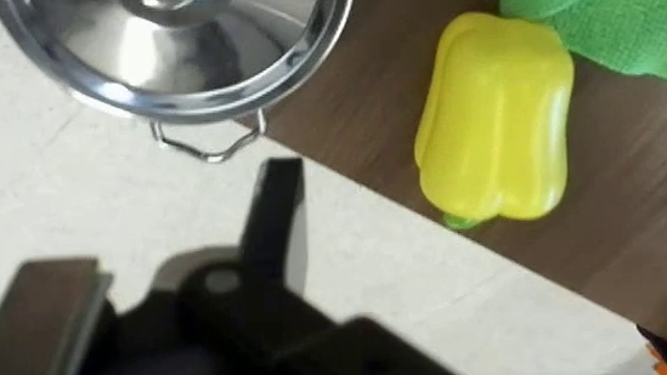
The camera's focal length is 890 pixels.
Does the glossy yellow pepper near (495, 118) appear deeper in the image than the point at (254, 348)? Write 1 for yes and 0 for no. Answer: 1
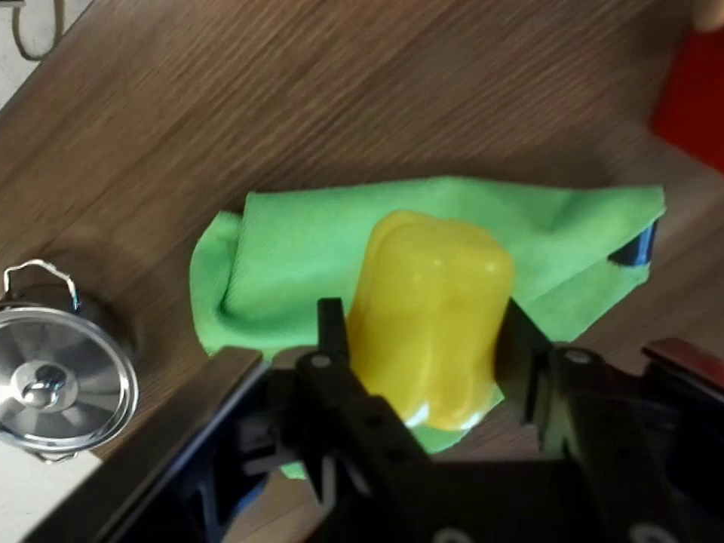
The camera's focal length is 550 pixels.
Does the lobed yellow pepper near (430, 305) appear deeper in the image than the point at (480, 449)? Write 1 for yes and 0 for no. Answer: 0
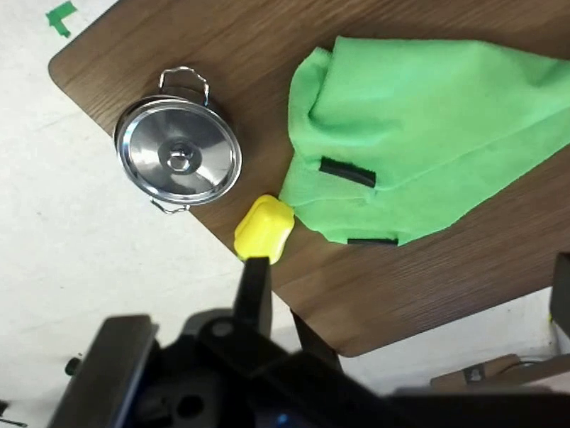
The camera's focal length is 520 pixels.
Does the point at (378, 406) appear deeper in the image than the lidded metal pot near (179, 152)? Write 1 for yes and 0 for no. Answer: 0
